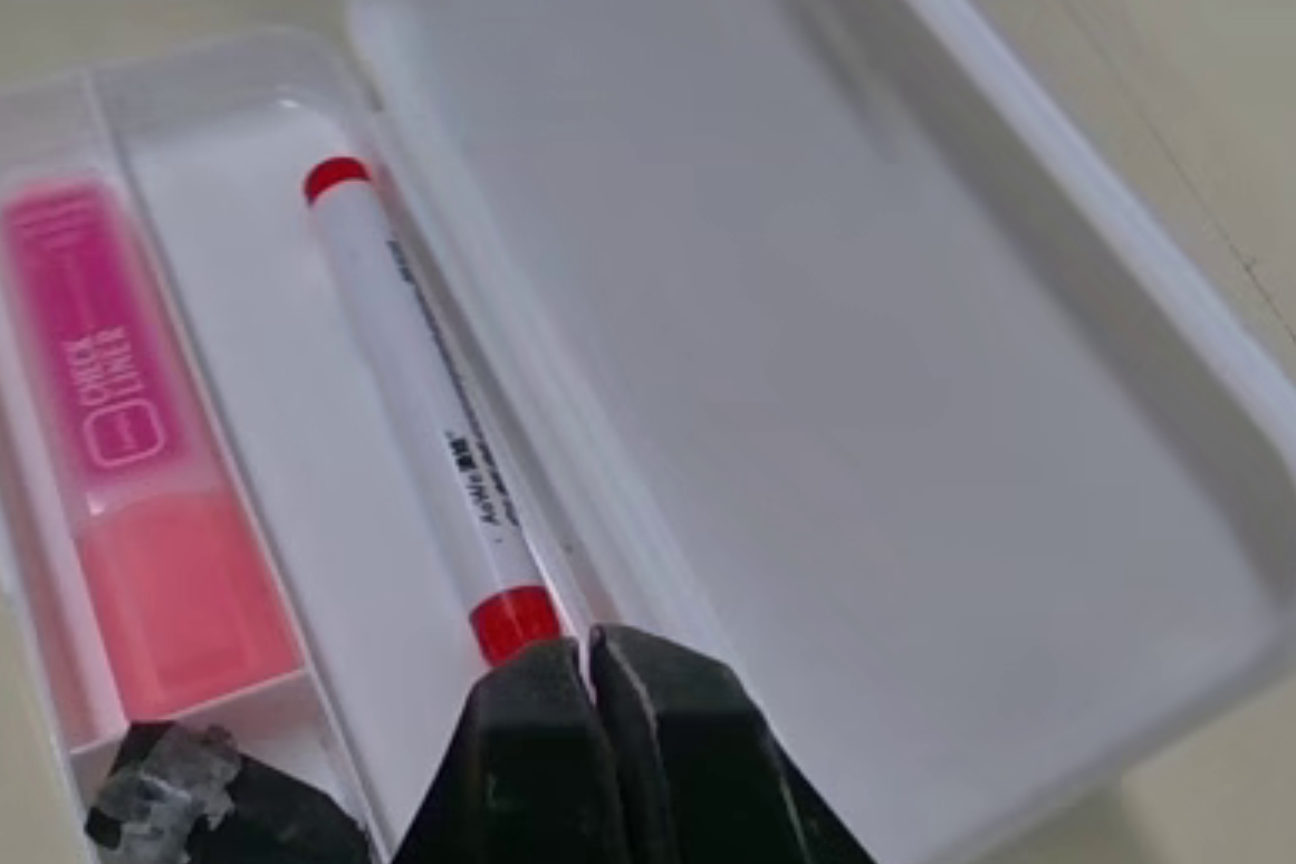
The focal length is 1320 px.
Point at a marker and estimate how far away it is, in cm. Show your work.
Pixel: (447, 447)
Edges: (393, 420), (467, 390)
Apparent size = sqrt((467 - 393)**2 + (420 - 390)**2) = 80 px
True size ~ 1.3 cm
Depth = focal length * true size / apparent size = 1320 * 1.3 / 80 = 21.4 cm
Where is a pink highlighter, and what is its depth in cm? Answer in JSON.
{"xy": [179, 624], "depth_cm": 19.4}
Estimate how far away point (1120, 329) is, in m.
0.136
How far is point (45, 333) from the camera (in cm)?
22.0
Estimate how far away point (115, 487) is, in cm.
20.5
